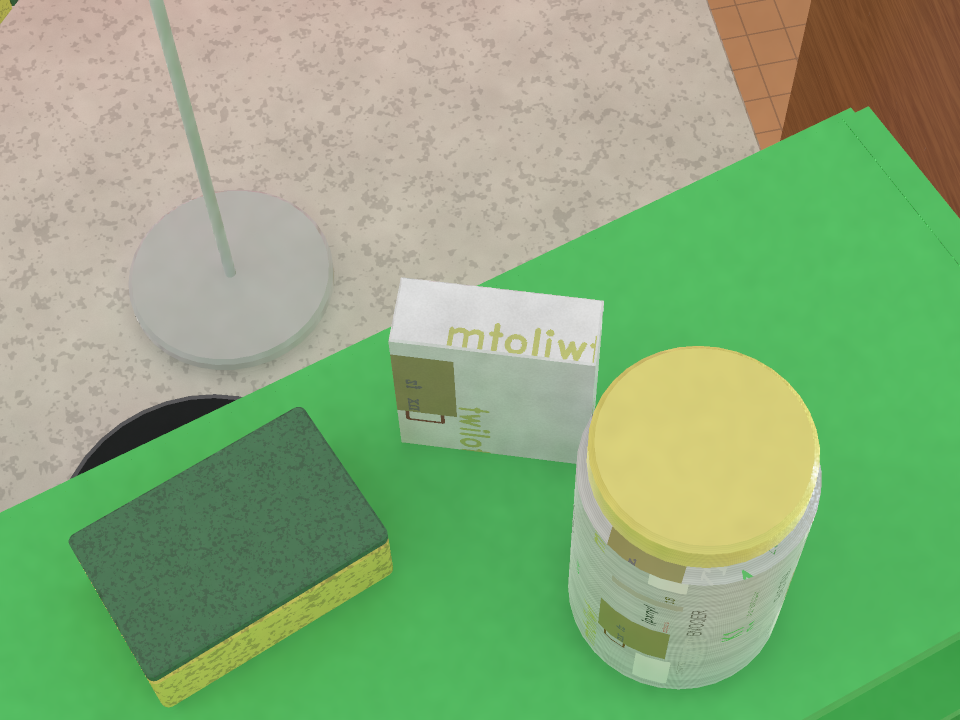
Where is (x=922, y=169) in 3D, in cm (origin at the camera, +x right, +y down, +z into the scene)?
(40.3, -17.3, 161.2)

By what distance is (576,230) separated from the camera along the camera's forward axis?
52.96 inches

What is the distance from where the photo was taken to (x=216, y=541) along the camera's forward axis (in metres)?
0.649

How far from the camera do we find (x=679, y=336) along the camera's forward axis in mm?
729

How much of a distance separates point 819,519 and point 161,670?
257mm

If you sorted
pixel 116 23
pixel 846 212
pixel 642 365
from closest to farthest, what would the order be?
pixel 642 365
pixel 846 212
pixel 116 23

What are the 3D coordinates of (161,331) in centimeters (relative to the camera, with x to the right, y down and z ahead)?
(-23.3, -2.1, 129.3)

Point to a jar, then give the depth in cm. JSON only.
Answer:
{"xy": [690, 514], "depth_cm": 55.0}

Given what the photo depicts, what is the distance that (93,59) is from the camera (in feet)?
4.698

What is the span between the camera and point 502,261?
4.374 ft

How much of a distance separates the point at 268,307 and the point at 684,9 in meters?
0.431

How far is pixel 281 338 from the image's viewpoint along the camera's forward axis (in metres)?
1.289

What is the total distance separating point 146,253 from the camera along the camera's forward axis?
132.6 cm

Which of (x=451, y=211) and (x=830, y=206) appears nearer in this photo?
(x=830, y=206)

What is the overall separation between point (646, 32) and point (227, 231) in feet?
1.246

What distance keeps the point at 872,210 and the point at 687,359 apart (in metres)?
0.216

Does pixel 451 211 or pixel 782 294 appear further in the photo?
pixel 451 211

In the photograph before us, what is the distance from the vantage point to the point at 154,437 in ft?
3.977

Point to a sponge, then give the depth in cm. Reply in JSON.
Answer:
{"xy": [234, 555], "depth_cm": 64.6}
